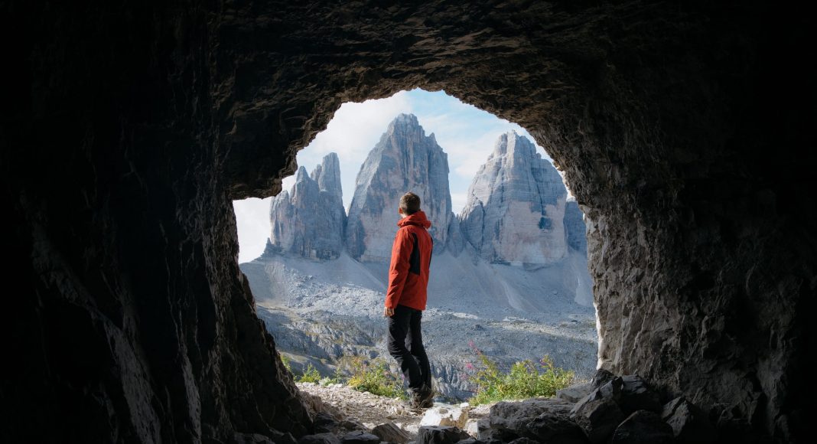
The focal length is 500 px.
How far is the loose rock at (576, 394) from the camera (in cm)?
469.1
